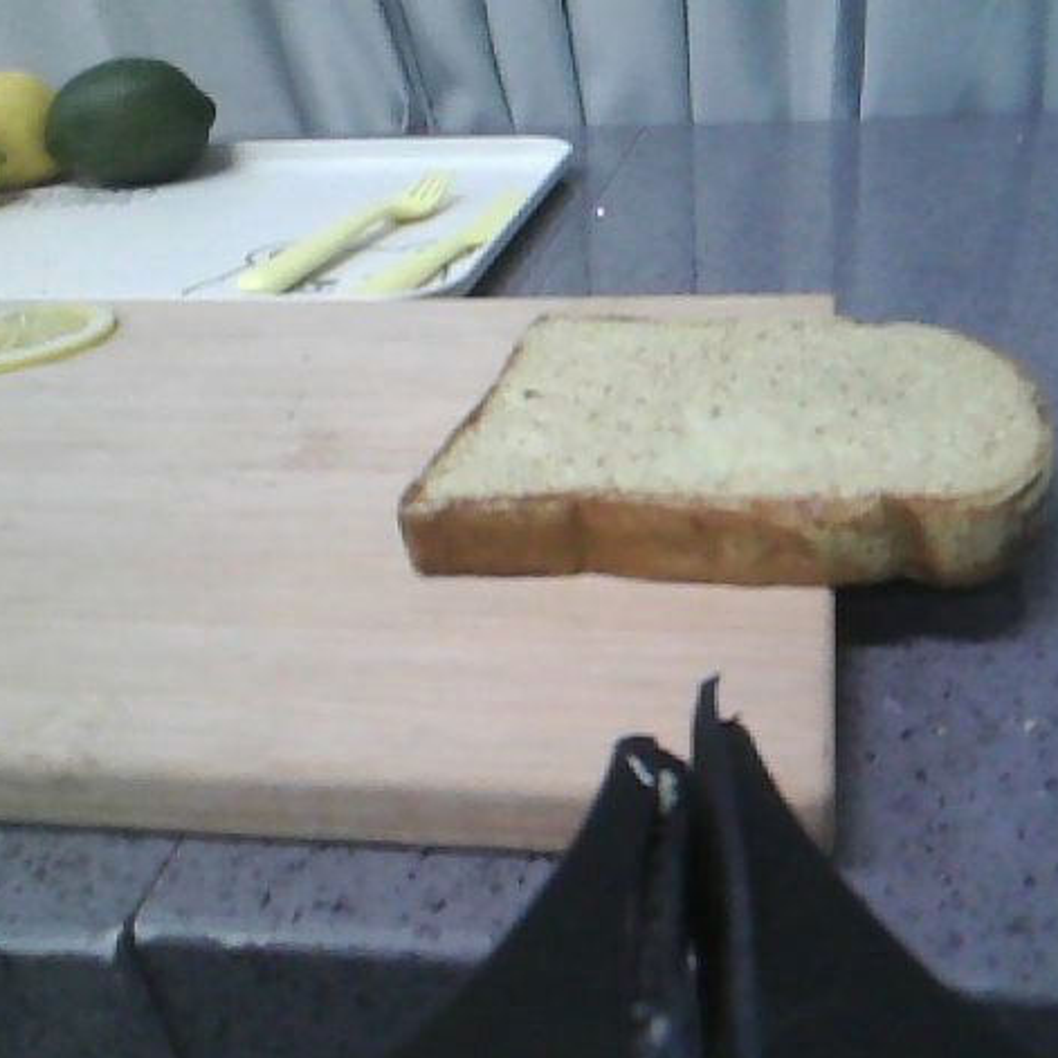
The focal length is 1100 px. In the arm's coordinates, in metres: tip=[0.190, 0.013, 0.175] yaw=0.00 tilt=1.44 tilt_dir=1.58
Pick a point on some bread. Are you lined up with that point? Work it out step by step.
Bread: pixel (753, 450)
Spot straight below the gripper: below the picture
Offset right in the picture ~ 0.015 m
Offset up in the picture ~ 0.146 m
Picture right, in the arm's axes = (cos(yaw), sin(yaw)) = (cos(0.00), sin(0.00)) = (1.000, 0.000)
Picture up, in the arm's axes = (-sin(yaw), cos(yaw)) = (0.000, 1.000)
Move = offset right * picture right + offset up * picture up = 0.015 * (1.000, 0.000) + 0.146 * (0.000, 1.000) = (0.015, 0.146) m
Goal = tip + move = (0.190, 0.013) + (0.015, 0.146) = (0.205, 0.159) m
Distance to move = sqrt(0.015**2 + 0.146**2) = 0.147 m
Lined up (within 0.02 m)? 0.147 >= 0.02, so no
